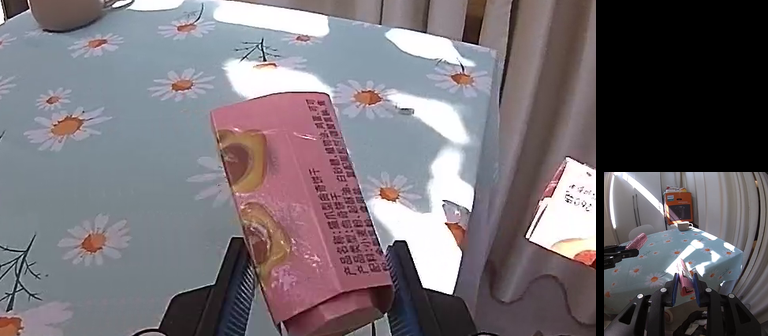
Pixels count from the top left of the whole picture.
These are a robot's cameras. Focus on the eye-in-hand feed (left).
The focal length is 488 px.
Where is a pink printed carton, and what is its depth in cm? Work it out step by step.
Location: (298, 203)
Endpoints: (243, 235), (361, 195)
Size in the image = √((361 − 243)² + (235 − 195)²) = 125 px
Physical size ≈ 2.8 cm
Depth = focal length × physical size ÷ size in the image = 488 × 2.8 ÷ 125 = 10.9 cm
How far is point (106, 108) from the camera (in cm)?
36.6
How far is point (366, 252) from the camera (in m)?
0.10
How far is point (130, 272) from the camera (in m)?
0.23
